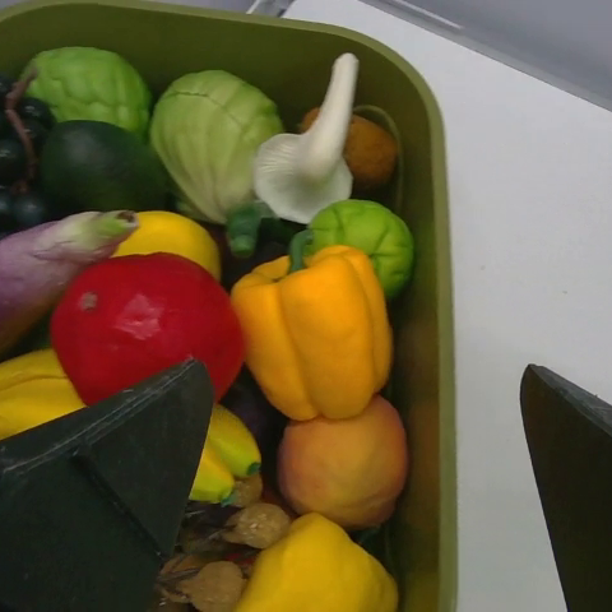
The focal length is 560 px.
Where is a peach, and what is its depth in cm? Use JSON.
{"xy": [343, 466], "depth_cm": 27.5}
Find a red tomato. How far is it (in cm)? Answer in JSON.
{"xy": [147, 325], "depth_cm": 20.3}
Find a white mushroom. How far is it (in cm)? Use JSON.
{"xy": [311, 160], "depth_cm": 31.6}
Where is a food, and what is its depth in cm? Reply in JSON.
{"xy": [216, 318], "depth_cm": 22.2}
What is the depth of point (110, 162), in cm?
28.1
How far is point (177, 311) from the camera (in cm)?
20.9
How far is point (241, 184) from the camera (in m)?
0.336
